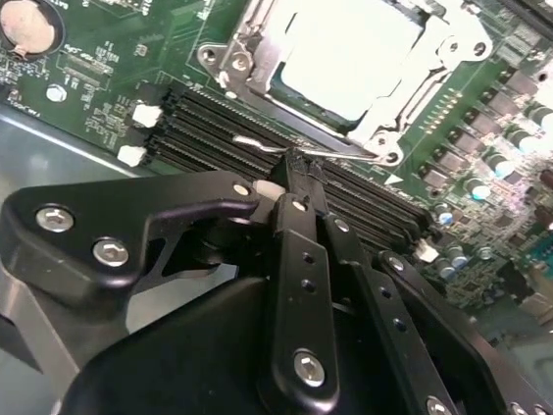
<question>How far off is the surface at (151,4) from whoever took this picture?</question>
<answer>14.6 cm</answer>
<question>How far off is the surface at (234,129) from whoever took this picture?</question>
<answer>17.3 cm</answer>
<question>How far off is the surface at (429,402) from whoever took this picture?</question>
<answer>6.7 cm</answer>
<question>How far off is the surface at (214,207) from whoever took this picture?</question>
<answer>9.9 cm</answer>
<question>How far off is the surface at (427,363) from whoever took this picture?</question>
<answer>7.7 cm</answer>
